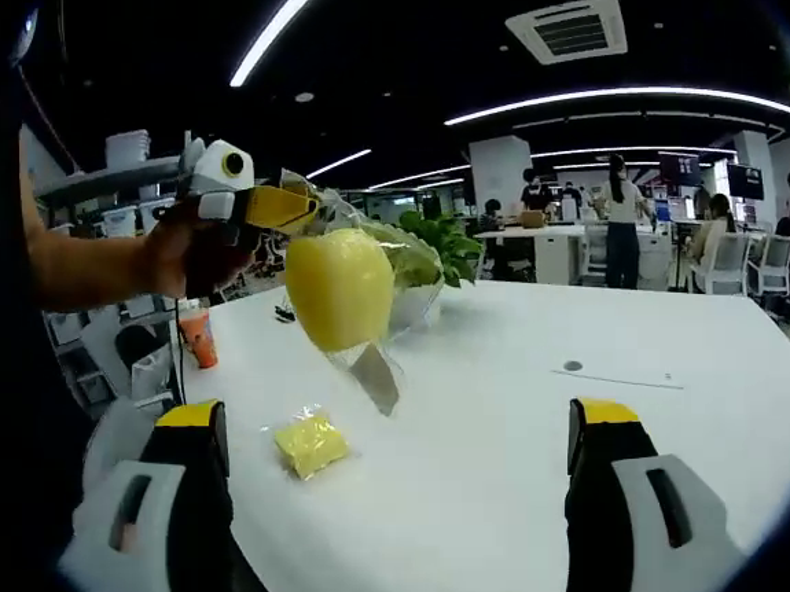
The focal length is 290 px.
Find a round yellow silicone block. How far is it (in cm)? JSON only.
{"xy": [338, 272], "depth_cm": 15.2}
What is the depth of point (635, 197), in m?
1.834
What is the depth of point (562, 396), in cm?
40.7
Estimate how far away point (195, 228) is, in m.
0.221
